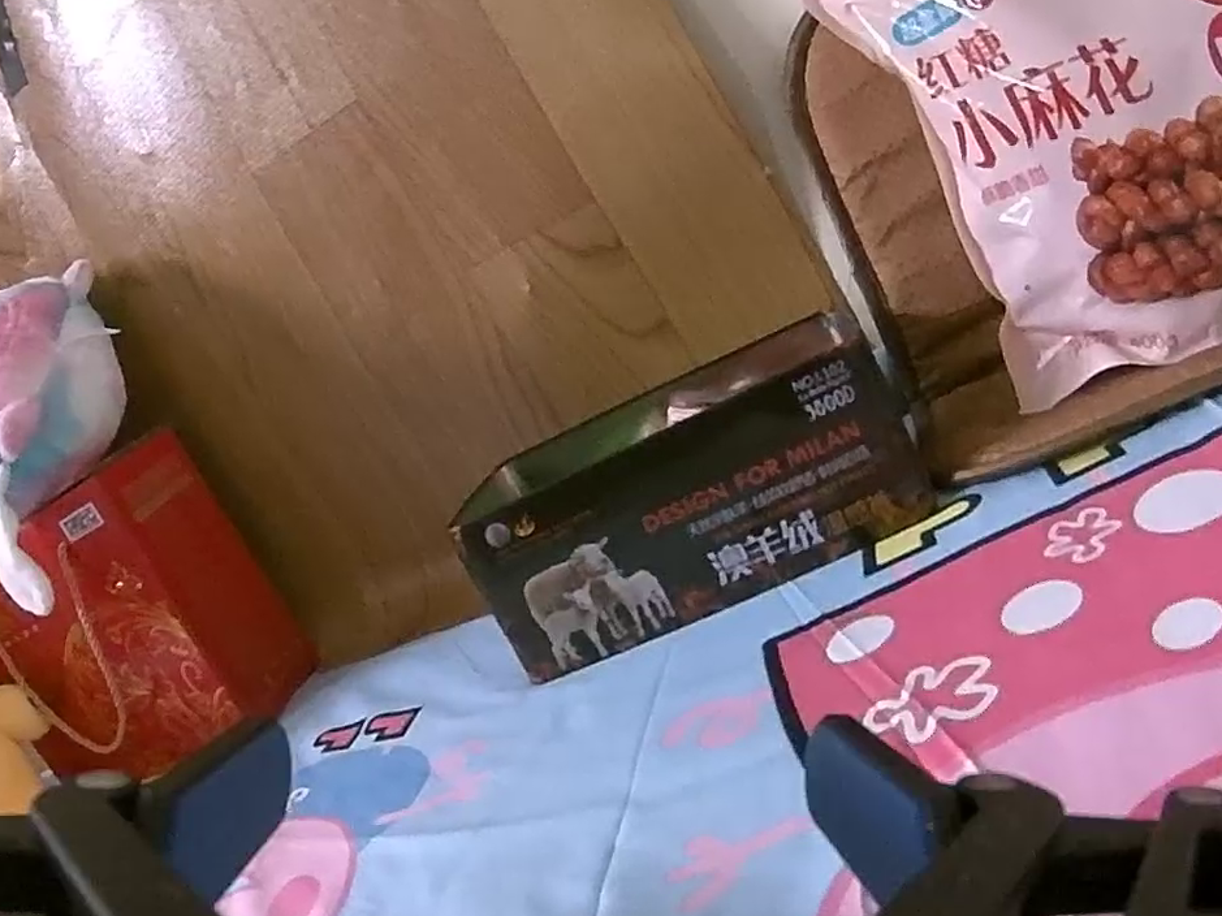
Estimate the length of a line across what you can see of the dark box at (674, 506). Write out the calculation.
Actual span ≈ 19.9 cm
Endpoints: (481, 597), (900, 401)
Span in the image = √((900 − 481)² + (597 − 401)²) = 463 px
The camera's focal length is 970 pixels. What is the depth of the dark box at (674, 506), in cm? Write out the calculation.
Depth = focal length × actual span ÷ span in the image = 970 × 19.9 ÷ 463 = 41.7 cm
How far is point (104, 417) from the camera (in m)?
0.564
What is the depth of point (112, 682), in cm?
56.2
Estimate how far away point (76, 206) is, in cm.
58.6
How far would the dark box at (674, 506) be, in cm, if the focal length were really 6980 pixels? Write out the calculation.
Depth = focal length × actual span ÷ span in the image = 6980 × 19.9 ÷ 463 = 300.0 cm
